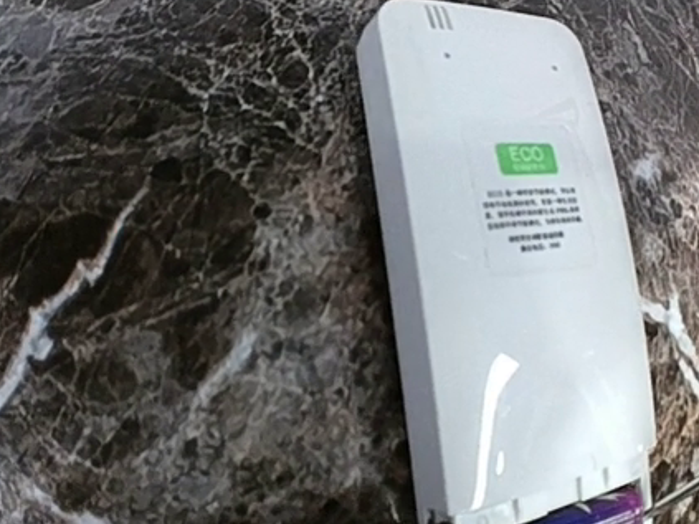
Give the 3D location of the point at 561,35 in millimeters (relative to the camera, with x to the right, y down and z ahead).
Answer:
(51, -54, 122)

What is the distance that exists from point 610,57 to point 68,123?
0.151 metres

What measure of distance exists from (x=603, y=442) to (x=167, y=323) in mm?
89

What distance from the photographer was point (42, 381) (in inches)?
3.64

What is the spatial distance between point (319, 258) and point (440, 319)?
1.12 inches

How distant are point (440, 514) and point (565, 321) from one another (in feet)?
0.145

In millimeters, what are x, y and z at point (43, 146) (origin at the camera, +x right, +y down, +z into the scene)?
(-62, -23, 102)

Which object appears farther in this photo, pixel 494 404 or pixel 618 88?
pixel 618 88

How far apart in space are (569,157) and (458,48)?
0.033 m

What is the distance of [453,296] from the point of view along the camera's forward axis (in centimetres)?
10.0

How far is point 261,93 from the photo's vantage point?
11.8 cm

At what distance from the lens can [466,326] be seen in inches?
3.93

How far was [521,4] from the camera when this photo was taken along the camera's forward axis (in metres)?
0.148

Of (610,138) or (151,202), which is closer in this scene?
(151,202)

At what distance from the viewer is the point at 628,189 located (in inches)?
5.62

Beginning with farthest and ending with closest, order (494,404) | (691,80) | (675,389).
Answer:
1. (691,80)
2. (675,389)
3. (494,404)

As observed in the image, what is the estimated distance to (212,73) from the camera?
0.115 m

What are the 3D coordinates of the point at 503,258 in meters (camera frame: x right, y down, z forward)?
(0.029, -0.001, 0.105)

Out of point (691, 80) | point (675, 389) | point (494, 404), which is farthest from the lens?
point (691, 80)

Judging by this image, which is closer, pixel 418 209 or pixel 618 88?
pixel 418 209

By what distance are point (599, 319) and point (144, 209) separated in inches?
3.69

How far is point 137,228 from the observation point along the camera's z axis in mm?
104

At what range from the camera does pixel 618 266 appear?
0.113 meters
